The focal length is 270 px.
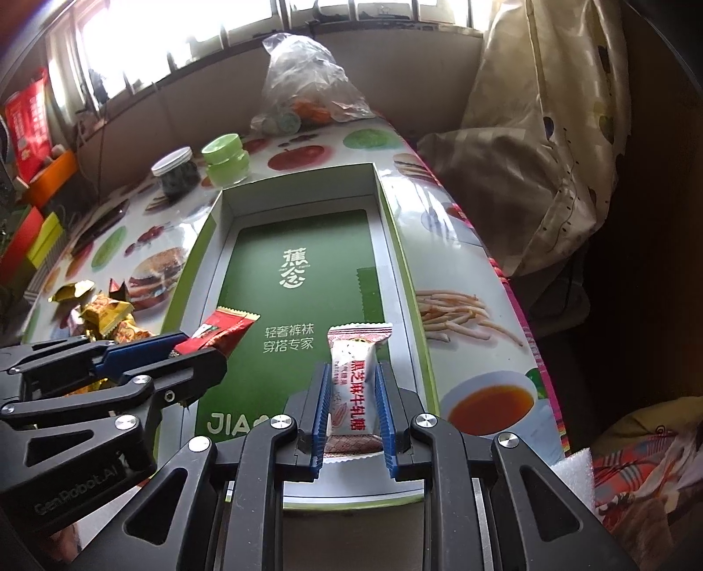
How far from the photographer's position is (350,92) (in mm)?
347

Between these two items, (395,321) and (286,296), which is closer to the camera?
(395,321)

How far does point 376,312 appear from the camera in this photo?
16.6 cm

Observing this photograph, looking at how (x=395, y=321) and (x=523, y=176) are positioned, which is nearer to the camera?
(x=395, y=321)

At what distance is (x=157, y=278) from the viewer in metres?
0.222

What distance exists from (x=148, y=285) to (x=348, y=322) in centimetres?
21.1

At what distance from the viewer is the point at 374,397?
4.53 inches

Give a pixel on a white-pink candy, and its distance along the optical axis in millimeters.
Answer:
[354, 387], 117 millimeters

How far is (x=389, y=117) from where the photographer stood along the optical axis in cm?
51.4

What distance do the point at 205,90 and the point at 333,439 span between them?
684 mm

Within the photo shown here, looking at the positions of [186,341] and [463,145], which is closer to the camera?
[186,341]

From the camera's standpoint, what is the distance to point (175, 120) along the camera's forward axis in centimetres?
43.4

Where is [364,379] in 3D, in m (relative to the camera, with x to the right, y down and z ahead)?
(0.006, 0.036, 0.119)

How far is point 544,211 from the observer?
38.7 centimetres

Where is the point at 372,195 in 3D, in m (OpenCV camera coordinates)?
(0.021, -0.097, 0.240)

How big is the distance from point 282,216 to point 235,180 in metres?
0.126

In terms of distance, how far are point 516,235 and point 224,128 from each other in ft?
2.172

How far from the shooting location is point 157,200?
0.348m
